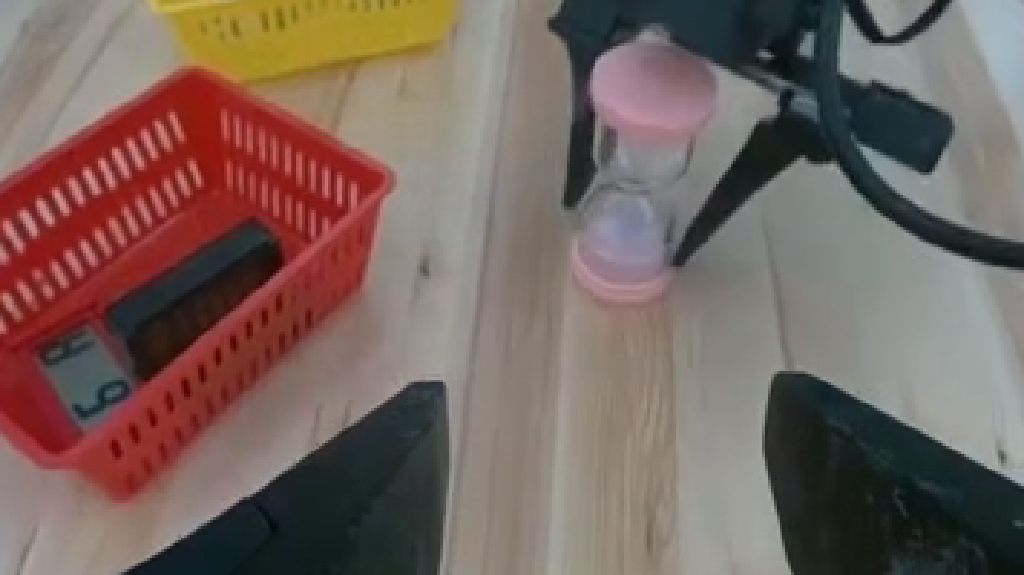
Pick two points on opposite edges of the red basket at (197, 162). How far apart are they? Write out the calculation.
True span ≈ 11.5 cm
Edge pixels: (43, 156), (253, 381)
Apparent span = √((253 - 43)² + (381 - 156)²) = 308 px
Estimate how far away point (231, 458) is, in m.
0.329
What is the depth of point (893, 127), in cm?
31.5
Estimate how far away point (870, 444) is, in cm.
8.5
